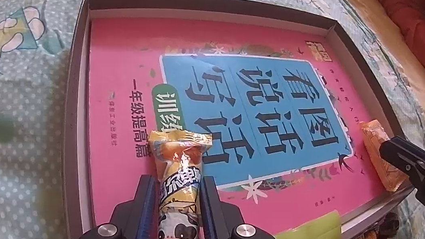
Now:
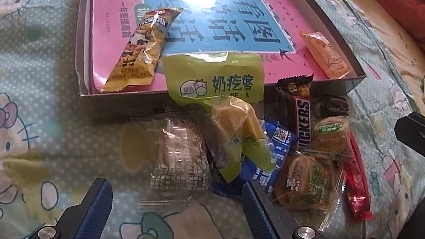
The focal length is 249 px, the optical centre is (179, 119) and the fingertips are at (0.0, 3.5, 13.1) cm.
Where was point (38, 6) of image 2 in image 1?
[8, 79]
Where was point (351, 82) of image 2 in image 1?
[406, 193]
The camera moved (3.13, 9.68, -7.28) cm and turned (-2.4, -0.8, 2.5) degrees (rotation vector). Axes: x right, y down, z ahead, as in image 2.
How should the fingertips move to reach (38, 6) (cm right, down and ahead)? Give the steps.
Match in image 1: (8, 79)
Lens distortion: too large to triangulate
Depth by eye ~ 23.0 cm
Right of the camera ~ -16.2 cm
Down from the camera ~ -13.0 cm
Offset = (right, down, depth) - fingertips = (-16.2, -13.0, 23.0) - (0.0, 3.5, 13.1) = (-16.2, -16.5, 9.9) cm
Between the fingers? no
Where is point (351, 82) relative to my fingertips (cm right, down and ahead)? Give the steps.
Match in image 1: (406, 193)
Lens distortion: too large to triangulate
Depth by eye ~ 23.0 cm
Right of the camera ~ 19.4 cm
Down from the camera ~ -4.2 cm
Offset = (right, down, depth) - fingertips = (19.4, -4.2, 23.0) - (0.0, 3.5, 13.1) = (19.4, -7.7, 9.9) cm
Between the fingers? no
